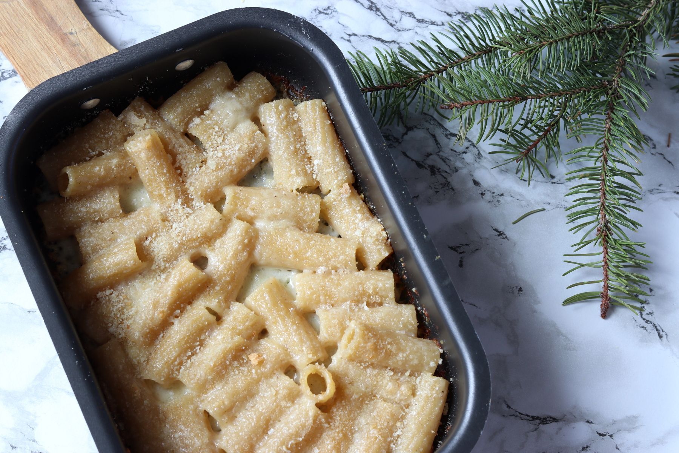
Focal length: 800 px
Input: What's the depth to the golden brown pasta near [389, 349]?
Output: ~37.8 cm
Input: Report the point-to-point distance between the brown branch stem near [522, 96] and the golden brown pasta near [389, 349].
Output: ~14.0 cm
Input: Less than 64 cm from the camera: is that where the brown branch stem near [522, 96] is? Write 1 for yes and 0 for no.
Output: 1
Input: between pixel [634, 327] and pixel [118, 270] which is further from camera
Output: pixel [634, 327]
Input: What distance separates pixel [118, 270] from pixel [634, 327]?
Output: ~27.4 cm
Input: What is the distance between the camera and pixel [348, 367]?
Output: ~38.0 cm
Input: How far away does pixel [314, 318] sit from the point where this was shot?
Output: ~40.0 cm
